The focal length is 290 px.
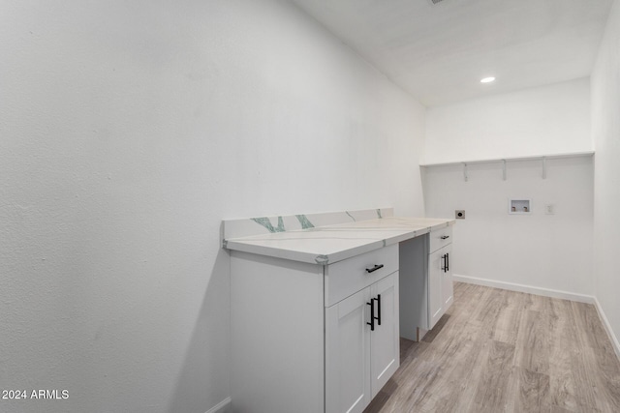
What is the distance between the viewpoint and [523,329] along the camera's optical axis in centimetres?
220

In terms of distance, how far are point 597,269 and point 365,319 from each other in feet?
8.77

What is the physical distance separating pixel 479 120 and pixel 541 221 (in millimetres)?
1283

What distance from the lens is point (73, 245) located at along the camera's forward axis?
921mm

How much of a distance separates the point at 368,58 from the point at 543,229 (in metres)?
2.51

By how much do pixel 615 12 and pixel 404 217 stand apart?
2.01 m

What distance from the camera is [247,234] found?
143 cm

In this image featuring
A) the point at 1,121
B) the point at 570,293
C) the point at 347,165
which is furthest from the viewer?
the point at 570,293

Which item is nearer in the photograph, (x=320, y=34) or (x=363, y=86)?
(x=320, y=34)

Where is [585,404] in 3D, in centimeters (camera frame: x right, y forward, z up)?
(135, 140, -97)

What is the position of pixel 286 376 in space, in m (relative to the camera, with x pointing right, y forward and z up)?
(-0.09, 1.08, -0.65)

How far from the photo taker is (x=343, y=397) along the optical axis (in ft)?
3.60

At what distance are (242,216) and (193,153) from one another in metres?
0.38

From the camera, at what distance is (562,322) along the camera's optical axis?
7.59 feet

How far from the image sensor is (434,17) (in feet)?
6.15

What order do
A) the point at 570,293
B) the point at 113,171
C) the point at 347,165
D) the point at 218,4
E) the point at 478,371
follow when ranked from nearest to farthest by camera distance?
the point at 113,171
the point at 218,4
the point at 478,371
the point at 347,165
the point at 570,293

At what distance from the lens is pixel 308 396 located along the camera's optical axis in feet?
3.35

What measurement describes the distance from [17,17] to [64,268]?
75cm

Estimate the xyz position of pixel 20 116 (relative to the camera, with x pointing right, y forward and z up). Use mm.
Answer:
(-838, 830, 261)

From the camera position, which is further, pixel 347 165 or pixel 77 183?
pixel 347 165

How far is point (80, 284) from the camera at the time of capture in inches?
36.7

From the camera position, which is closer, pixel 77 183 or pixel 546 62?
pixel 77 183

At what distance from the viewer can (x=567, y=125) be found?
2.85m
